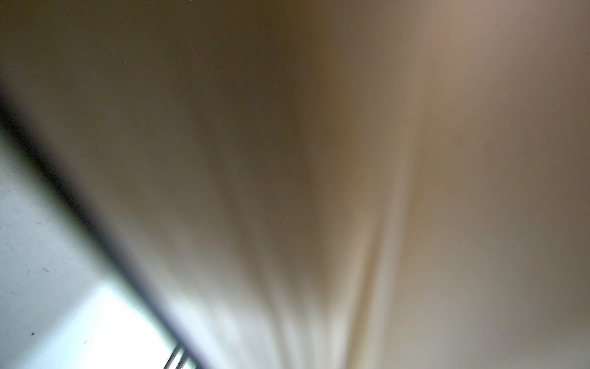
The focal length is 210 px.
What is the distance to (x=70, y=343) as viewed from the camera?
221 mm

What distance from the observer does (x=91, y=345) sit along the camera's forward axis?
233 mm

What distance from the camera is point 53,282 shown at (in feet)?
0.738

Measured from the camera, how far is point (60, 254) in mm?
235

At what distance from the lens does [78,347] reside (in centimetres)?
22.5

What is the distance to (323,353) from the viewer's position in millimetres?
192

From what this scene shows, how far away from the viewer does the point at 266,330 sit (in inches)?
5.70

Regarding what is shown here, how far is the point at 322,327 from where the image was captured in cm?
12.9

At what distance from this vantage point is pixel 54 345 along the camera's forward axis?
0.697 feet
